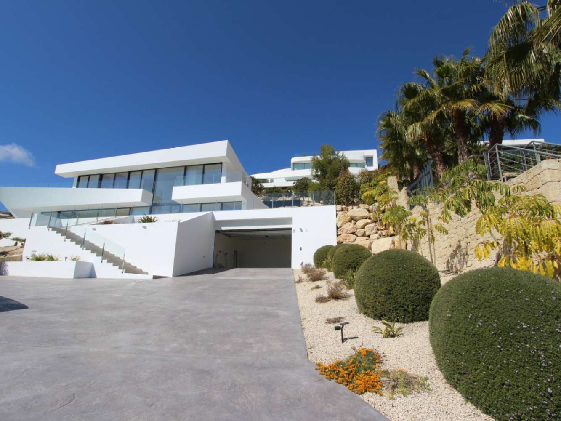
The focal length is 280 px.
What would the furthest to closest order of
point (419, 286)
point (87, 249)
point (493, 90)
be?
point (87, 249) > point (493, 90) > point (419, 286)

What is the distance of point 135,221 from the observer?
2092 cm

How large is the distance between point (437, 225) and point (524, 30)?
5.83 m

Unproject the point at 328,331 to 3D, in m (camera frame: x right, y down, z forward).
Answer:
(0.88, 2.20, 5.13)

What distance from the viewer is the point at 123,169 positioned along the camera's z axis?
84.2 ft

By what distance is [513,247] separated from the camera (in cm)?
589

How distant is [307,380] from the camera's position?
329 cm

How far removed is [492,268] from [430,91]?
9.74 m

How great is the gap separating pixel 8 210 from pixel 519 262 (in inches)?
1419

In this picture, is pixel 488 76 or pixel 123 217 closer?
pixel 488 76

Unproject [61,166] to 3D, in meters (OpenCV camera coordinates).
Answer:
(-21.01, -4.24, 27.46)

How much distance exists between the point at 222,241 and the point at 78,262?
31.3ft

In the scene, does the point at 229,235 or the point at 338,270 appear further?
the point at 229,235

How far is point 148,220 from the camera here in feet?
60.6

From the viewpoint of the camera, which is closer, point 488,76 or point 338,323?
point 338,323

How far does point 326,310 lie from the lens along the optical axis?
260 inches

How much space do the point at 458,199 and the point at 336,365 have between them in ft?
13.7

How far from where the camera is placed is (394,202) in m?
12.4

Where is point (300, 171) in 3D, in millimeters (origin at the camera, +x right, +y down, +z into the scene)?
(3621, -6972, 49724)

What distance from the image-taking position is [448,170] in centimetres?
668

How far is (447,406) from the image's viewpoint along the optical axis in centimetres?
272

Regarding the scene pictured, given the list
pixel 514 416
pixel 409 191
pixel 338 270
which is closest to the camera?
pixel 514 416

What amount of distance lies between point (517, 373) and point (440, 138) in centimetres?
1180
